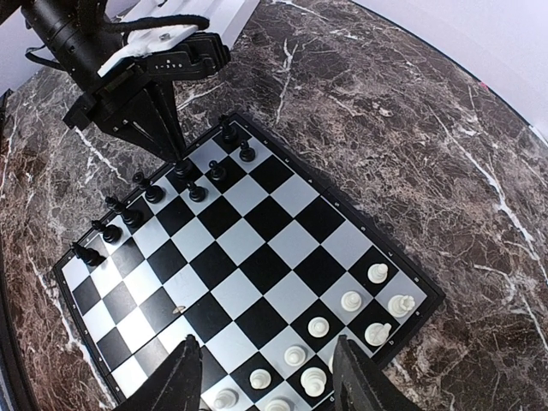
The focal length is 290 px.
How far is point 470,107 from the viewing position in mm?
296

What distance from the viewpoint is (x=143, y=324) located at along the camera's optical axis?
23.0 centimetres

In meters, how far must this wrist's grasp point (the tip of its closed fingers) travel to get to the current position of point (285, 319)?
0.13

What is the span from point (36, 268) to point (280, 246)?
31.1cm

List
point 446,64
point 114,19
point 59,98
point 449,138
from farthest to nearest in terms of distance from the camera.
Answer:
point 114,19 → point 59,98 → point 446,64 → point 449,138

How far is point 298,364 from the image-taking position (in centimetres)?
19.9

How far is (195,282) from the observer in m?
0.24

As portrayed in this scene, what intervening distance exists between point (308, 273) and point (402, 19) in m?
0.45

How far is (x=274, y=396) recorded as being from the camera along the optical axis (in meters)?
0.19

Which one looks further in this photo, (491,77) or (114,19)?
(114,19)

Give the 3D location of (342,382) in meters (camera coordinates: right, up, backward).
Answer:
(0.026, -0.061, -0.087)

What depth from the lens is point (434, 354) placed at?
7.85 inches

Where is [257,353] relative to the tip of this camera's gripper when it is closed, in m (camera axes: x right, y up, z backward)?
(-0.007, -0.062, -0.116)

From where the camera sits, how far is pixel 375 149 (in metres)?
0.29

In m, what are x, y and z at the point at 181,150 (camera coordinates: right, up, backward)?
(-0.078, 0.052, -0.263)

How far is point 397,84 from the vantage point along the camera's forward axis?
12.76 inches

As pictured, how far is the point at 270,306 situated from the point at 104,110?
0.646 ft

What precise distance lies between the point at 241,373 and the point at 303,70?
348 mm

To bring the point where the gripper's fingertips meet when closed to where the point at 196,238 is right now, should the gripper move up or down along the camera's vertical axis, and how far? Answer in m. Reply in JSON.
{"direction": "up", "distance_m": 0.023}

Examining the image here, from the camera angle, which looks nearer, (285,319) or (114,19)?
(285,319)

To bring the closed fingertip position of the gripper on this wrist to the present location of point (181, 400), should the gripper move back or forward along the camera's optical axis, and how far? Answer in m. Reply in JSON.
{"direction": "back", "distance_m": 0.018}

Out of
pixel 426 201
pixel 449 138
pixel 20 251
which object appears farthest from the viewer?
pixel 20 251

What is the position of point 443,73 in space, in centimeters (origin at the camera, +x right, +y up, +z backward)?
(24.5, 18.3, -32.5)

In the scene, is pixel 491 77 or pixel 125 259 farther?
pixel 491 77

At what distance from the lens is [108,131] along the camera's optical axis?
0.23 metres

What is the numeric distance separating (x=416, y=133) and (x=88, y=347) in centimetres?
40.8

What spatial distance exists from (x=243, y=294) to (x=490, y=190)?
0.27m
